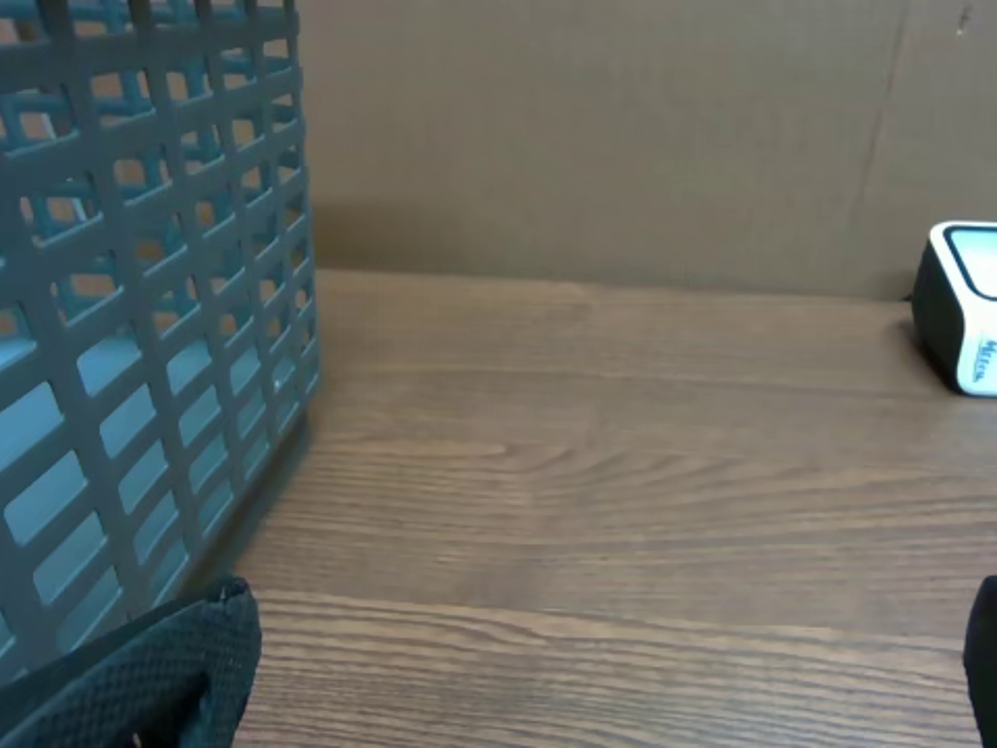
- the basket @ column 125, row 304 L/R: left
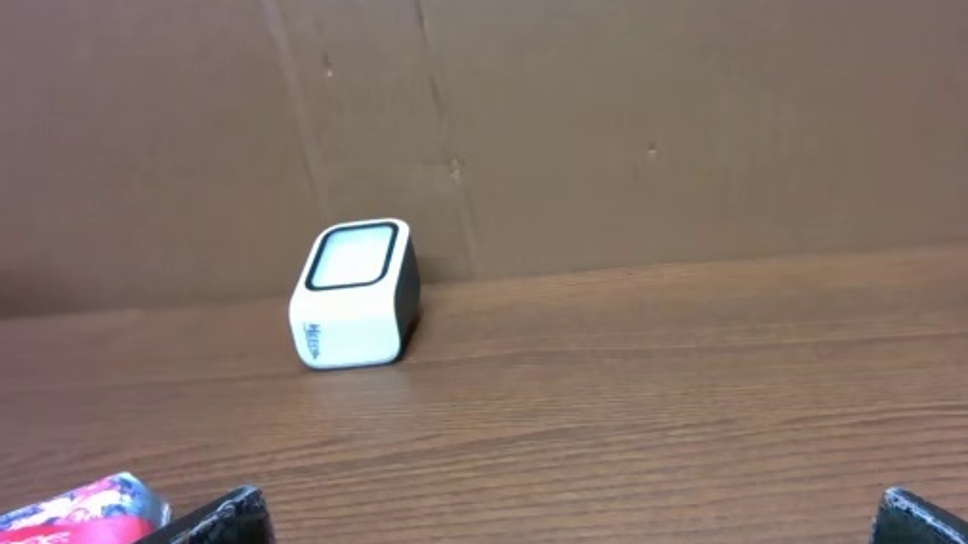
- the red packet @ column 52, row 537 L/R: left
